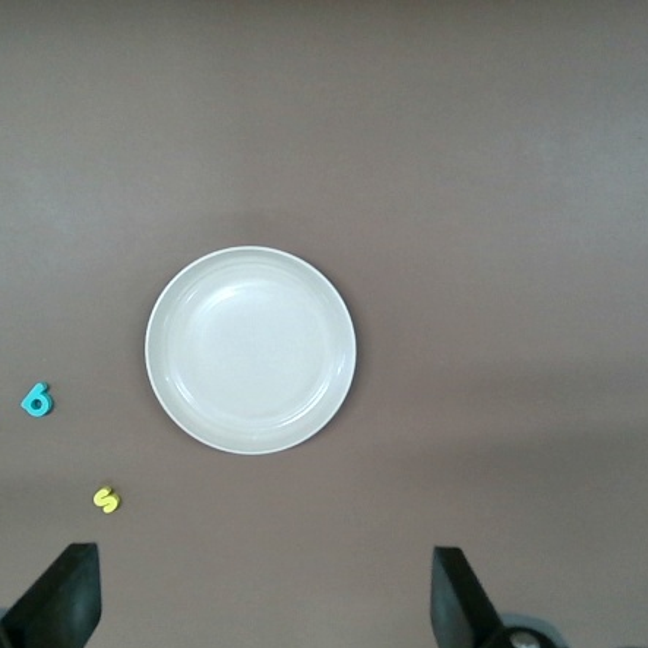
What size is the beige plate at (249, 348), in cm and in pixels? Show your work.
True size ≈ 19.9 cm
Edges: (145, 350), (356, 350)
Size in the image = 356 - 145 = 211 px
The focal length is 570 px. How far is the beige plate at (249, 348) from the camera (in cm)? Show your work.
Distance from the camera = focal length × true size / size in the image = 570 × 19.9 / 211 = 53.8 cm
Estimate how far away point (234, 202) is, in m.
0.54
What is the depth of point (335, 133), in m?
0.53
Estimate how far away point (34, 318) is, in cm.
55.7
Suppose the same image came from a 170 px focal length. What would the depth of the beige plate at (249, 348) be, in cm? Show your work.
Distance from the camera = focal length × true size / size in the image = 170 × 19.9 / 211 = 16.0 cm
